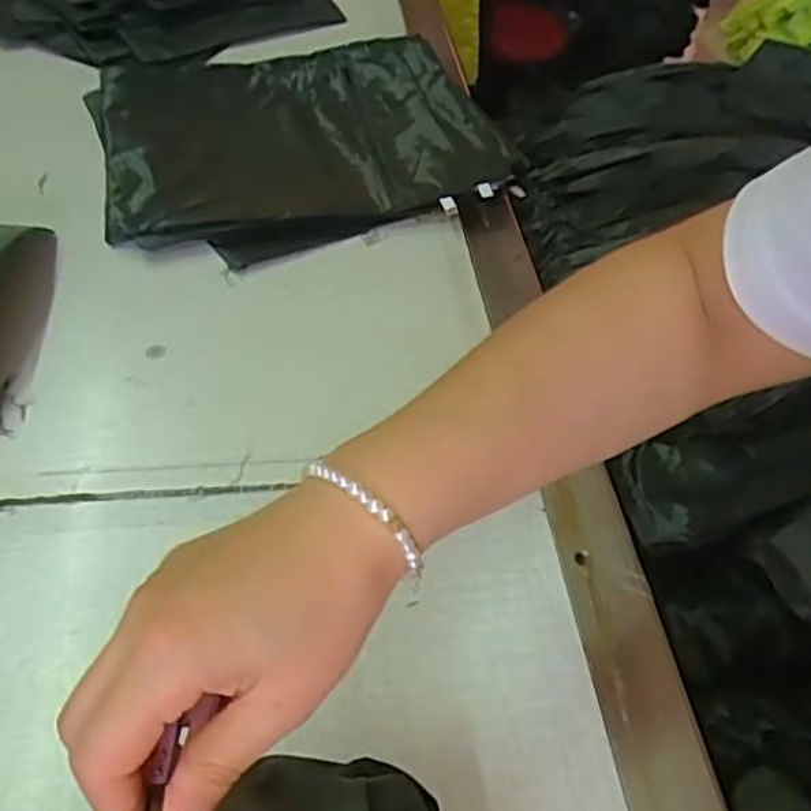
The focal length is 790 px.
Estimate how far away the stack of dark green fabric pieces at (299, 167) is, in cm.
77.4
